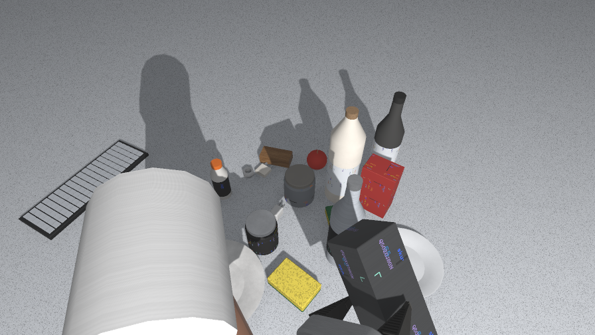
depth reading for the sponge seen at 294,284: 0.80 meters
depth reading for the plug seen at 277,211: 0.93 meters
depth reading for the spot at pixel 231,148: 1.14 meters
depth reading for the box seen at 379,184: 0.87 meters
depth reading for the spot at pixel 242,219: 0.95 meters
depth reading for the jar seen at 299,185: 0.91 meters
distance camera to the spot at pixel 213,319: 0.21 meters
